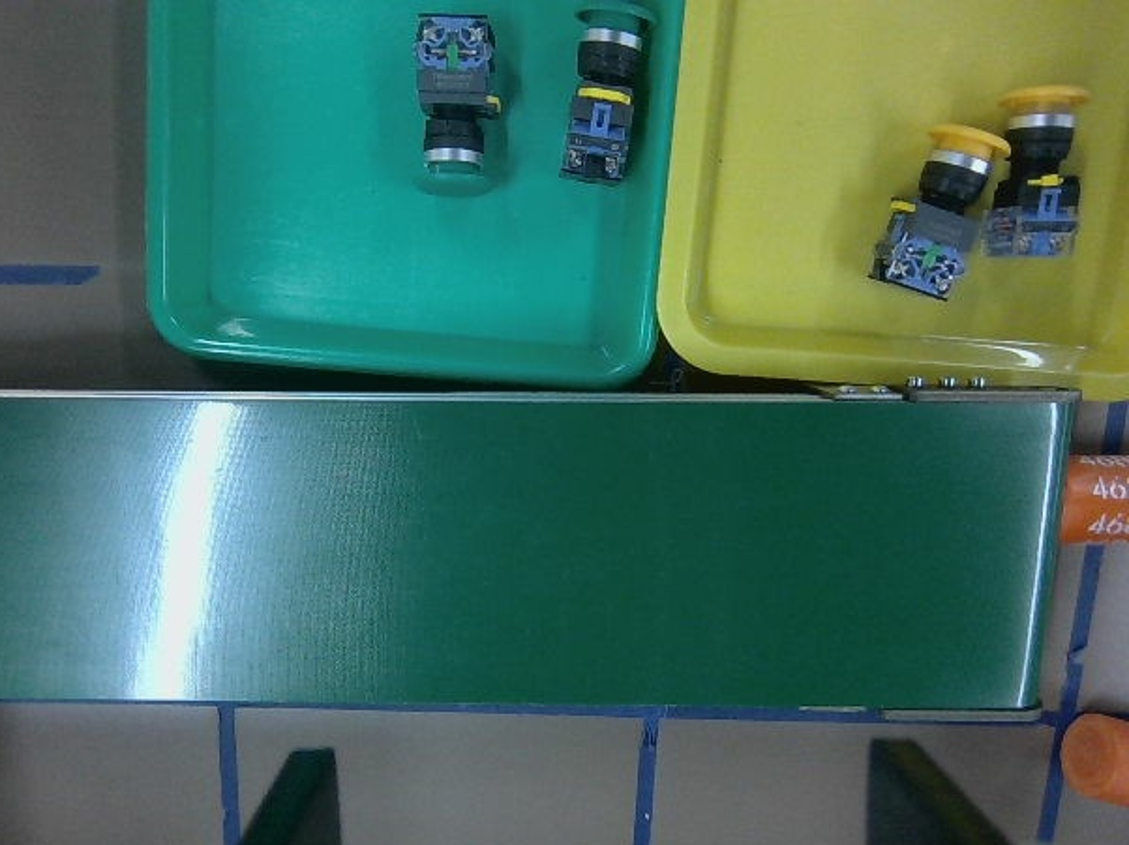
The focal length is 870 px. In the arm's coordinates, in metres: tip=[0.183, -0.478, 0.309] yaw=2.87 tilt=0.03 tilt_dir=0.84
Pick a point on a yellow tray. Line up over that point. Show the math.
Yellow tray: at (811, 98)
Going straight down, the gripper lands at: (567, 500)
Offset right in the picture ≈ 0.126 m
Offset up in the picture ≈ 0.189 m
Picture right, in the arm's axes = (cos(yaw), sin(yaw)) = (cos(2.87), sin(2.87)) = (-0.963, 0.268)
Picture up, in the arm's axes = (-sin(yaw), cos(yaw)) = (-0.268, -0.963)
Move = offset right × picture right + offset up × picture up = 0.126 × (-0.963, 0.268) + 0.189 × (-0.268, -0.963) = (-0.172, -0.148) m
Target = tip + move = (0.183, -0.478) + (-0.172, -0.148) = (0.011, -0.626) m
Distance to move = √((-0.172)² + (-0.148)²) = 0.227 m
Lined up to begin with (within 0.02 m)? 0.227 ≥ 0.02, so no
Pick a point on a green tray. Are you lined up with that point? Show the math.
Green tray: at (310, 248)
Going straight down, the gripper lands at: (567, 500)
Offset right in the picture ≈ -0.128 m
Offset up in the picture ≈ 0.122 m
Picture right, in the arm's axes = (cos(yaw), sin(yaw)) = (cos(2.87), sin(2.87)) = (-0.963, 0.268)
Picture up, in the arm's axes = (-sin(yaw), cos(yaw)) = (-0.268, -0.963)
Move = offset right × picture right + offset up × picture up = -0.128 × (-0.963, 0.268) + 0.122 × (-0.268, -0.963) = (0.091, -0.152) m
Target = tip + move = (0.183, -0.478) + (0.091, -0.152) = (0.274, -0.630) m
Distance to move = √(0.091² + (-0.152)²) = 0.177 m
Lined up (within 0.02 m)? 0.177 ≥ 0.02, so no
